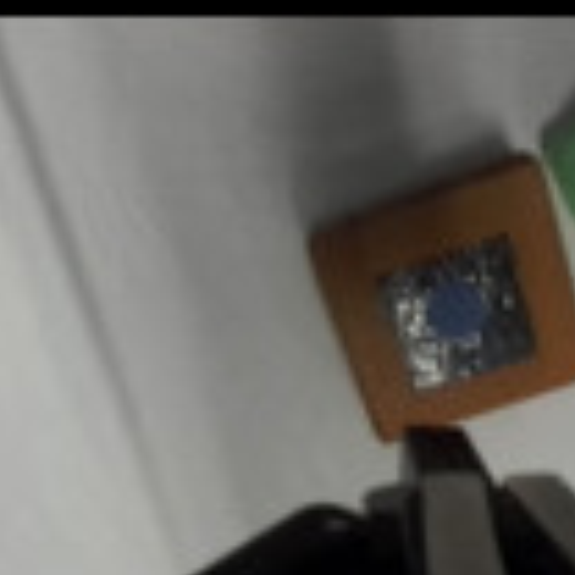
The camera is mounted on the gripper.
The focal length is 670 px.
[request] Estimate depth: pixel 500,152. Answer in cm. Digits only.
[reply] 27.8
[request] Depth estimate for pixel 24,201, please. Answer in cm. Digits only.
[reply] 29.1
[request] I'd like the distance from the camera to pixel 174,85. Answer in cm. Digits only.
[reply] 28.0
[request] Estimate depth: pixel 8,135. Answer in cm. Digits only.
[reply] 28.7
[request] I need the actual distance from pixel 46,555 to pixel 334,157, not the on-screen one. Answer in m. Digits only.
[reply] 0.234
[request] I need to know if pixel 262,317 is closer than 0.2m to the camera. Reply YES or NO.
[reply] NO
